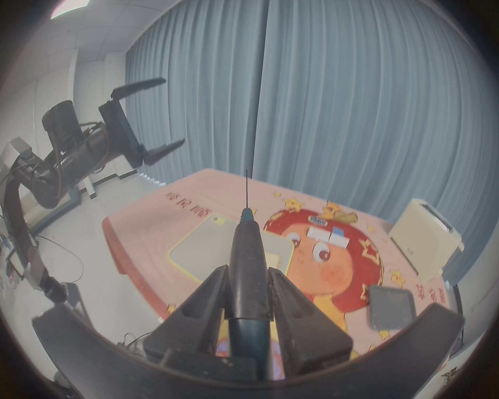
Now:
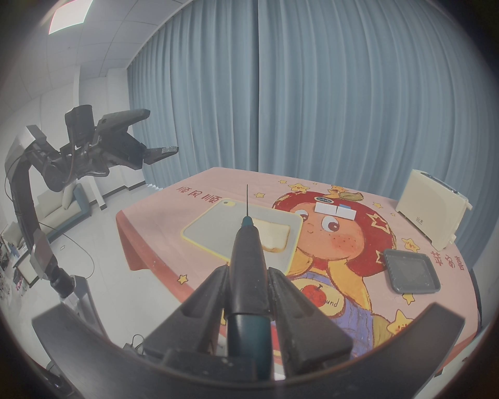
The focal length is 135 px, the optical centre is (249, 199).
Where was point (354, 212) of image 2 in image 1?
[347, 239]
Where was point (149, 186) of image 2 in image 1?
[141, 176]
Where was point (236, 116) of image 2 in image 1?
[234, 113]
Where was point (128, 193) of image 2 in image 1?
[119, 182]
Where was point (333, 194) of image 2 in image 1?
[328, 213]
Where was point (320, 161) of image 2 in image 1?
[316, 168]
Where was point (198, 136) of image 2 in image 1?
[193, 130]
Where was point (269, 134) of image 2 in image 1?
[267, 136]
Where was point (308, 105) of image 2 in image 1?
[310, 109]
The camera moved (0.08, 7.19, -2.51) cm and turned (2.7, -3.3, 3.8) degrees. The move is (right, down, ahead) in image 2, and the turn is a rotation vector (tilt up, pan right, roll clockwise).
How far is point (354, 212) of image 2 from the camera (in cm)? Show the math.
Same point in image 1: (347, 239)
Lens distortion: too large to triangulate
Estimated depth ≈ 31.2 cm
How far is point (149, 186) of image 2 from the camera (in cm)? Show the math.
Same point in image 1: (141, 176)
Lens distortion: too large to triangulate
Estimated depth ≈ 266.1 cm
